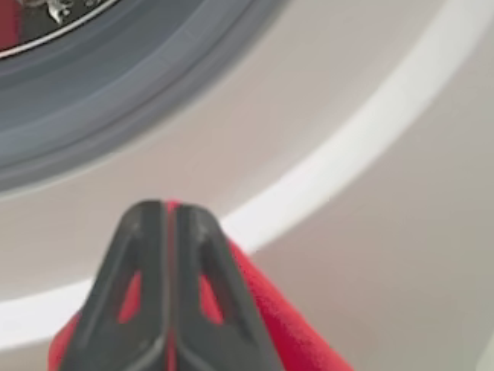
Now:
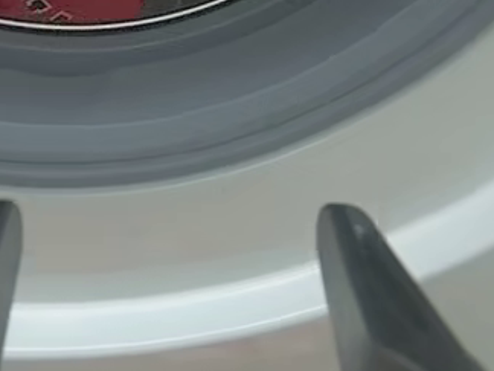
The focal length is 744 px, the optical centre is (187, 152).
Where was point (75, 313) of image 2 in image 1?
out of view
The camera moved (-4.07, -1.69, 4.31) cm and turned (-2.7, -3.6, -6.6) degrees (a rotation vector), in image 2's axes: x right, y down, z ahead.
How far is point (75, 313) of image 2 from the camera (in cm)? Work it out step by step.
In image 1: out of view, so can't triangulate
Depth by eye ~ 29.1 cm
